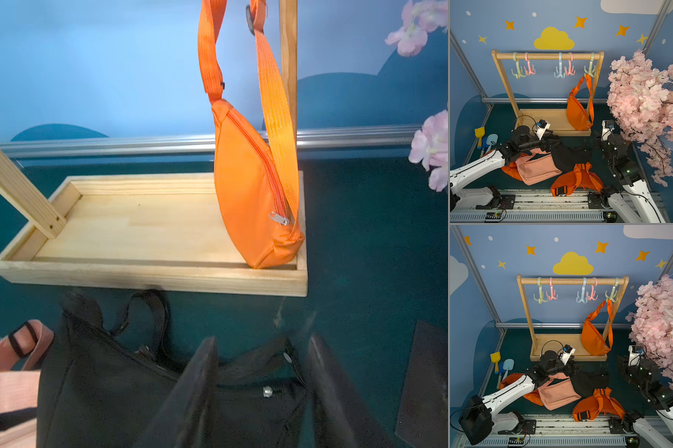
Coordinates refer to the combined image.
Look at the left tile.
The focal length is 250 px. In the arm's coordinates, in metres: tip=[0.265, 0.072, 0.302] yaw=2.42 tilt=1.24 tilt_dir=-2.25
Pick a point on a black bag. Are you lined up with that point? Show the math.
Black bag: at (114, 387)
Spot straight below the gripper: (285, 441)
Error right in the image ≈ -0.208 m
Error up in the image ≈ 0.042 m
Image right, in the arm's axes = (cos(yaw), sin(yaw)) = (cos(2.42), sin(2.42)) = (-0.751, 0.661)
Image up, in the arm's axes = (-sin(yaw), cos(yaw)) = (-0.661, -0.751)
Move = error right × image right + error up × image up = -0.208 × (-0.751, 0.661) + 0.042 × (-0.661, -0.751) = (0.128, -0.169) m
Target = tip + move = (0.265, 0.072) + (0.128, -0.169) = (0.393, -0.097) m
Distance to move = √(0.128² + (-0.169)²) = 0.212 m
Lined up (within 0.02 m)? 0.212 ≥ 0.02, so no
